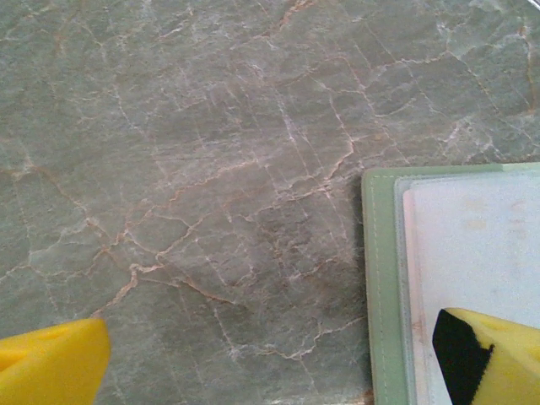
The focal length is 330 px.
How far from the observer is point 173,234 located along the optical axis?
14.1 cm

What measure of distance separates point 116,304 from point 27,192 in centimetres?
6.3

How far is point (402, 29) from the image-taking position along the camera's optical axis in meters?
0.143

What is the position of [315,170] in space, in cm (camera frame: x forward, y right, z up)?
(14.0, 2.1, 1.4)

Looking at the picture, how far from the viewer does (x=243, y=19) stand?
145mm

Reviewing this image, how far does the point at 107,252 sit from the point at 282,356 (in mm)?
86

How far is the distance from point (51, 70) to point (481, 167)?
0.190 metres

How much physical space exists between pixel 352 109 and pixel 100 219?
118mm

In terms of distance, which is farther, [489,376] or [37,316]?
[37,316]

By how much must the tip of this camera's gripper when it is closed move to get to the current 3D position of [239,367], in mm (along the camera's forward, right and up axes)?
(43, -12, -33)

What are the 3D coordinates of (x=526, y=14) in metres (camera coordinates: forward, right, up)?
(0.141, 0.111, 0.081)

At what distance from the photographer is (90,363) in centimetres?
8.6

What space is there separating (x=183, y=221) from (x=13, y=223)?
0.075 metres

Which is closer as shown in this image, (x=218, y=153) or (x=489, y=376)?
(x=489, y=376)

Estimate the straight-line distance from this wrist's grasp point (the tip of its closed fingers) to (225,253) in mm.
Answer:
51

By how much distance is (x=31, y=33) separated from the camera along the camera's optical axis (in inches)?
5.83

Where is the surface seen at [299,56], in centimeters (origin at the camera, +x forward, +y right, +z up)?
(14.3, 1.4, 6.3)

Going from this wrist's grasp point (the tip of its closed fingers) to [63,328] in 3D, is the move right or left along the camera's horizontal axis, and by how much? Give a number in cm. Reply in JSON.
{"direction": "left", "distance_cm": 5.2}

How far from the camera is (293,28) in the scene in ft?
0.473

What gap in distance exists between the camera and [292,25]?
0.474 ft

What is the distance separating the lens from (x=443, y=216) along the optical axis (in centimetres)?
12.8

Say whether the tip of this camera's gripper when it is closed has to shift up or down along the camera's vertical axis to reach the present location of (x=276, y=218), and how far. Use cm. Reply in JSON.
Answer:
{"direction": "up", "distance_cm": 2.8}

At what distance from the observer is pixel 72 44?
147 millimetres
